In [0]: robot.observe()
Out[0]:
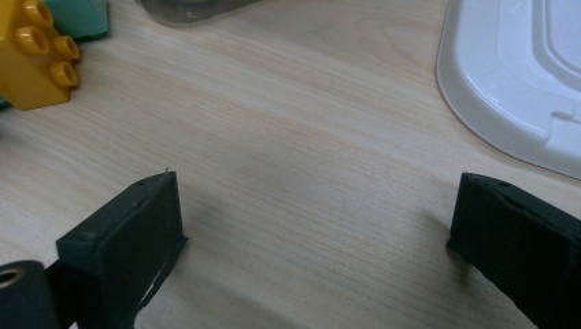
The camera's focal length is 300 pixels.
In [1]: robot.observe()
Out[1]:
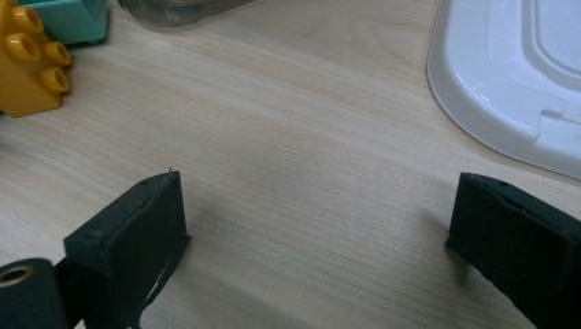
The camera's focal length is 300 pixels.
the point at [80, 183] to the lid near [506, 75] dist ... 6.5 inches
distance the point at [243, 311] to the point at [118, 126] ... 3.4 inches
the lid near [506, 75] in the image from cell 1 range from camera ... 4.4 inches
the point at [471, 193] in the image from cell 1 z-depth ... 3.0 inches
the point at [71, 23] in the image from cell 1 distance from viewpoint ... 5.0 inches
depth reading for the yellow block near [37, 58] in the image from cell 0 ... 4.3 inches
